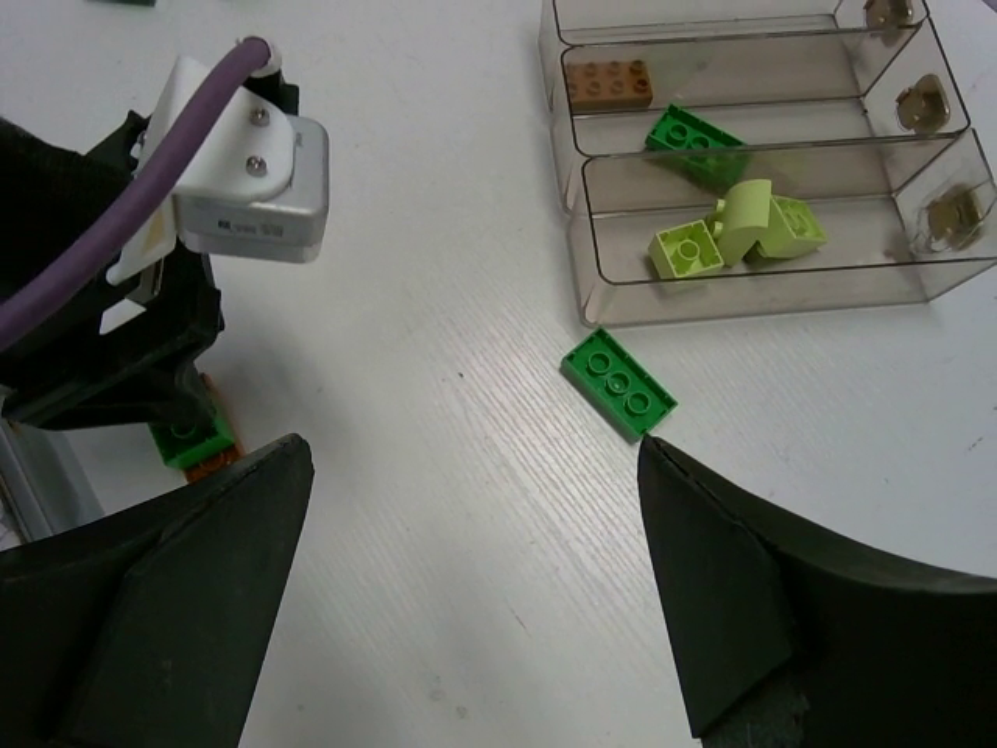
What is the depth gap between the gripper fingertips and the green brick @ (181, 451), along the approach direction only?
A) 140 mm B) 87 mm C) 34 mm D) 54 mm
B
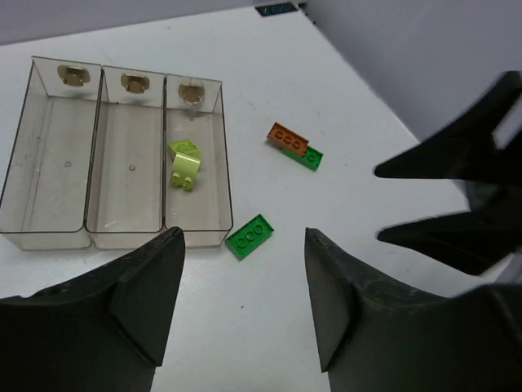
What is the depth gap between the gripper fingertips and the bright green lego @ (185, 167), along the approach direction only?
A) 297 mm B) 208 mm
B
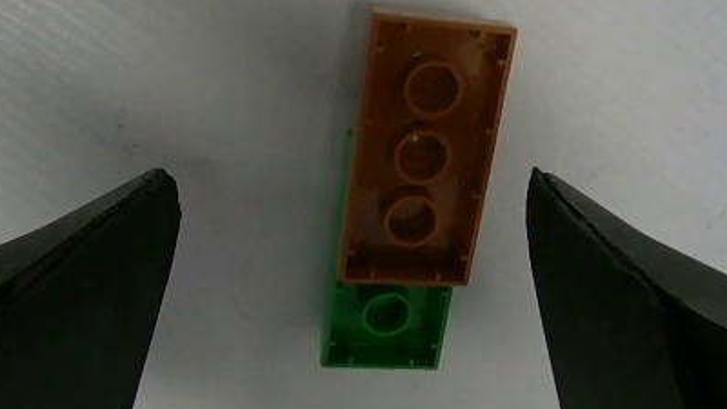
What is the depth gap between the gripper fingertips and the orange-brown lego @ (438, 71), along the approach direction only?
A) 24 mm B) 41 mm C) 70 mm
A
